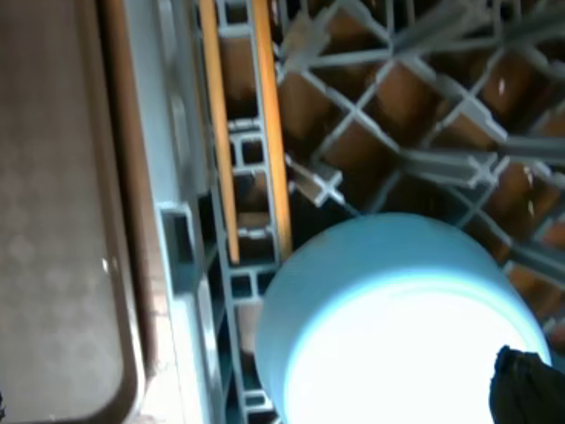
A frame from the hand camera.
Operator: Figure out whether the light-blue bowl @ (401,347) lies left or right of the hand.
Robot: Right
